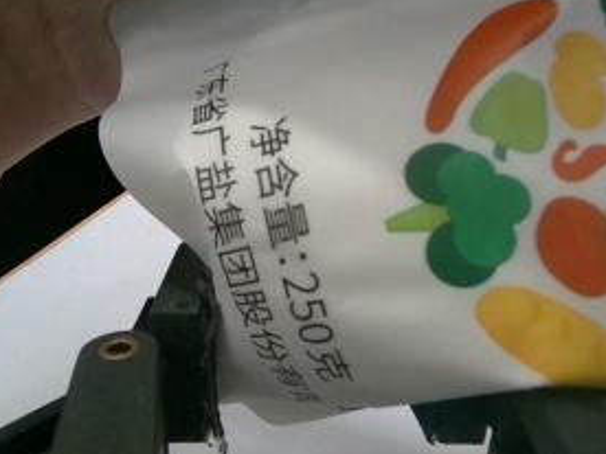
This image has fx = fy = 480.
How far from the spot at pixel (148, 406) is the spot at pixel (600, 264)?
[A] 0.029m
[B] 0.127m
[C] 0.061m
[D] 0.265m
C

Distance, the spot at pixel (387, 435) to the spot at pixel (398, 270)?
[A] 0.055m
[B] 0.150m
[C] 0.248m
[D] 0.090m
B

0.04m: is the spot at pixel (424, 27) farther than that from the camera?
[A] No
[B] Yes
B

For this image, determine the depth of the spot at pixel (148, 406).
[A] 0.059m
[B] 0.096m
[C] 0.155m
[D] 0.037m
A

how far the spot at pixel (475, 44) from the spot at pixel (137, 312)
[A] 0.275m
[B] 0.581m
A

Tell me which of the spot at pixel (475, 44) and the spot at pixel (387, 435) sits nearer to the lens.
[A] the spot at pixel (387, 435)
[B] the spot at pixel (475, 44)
B

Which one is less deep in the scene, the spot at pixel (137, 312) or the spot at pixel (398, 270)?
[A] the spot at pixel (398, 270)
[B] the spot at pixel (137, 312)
A

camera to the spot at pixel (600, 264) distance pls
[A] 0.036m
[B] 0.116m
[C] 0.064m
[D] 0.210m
C

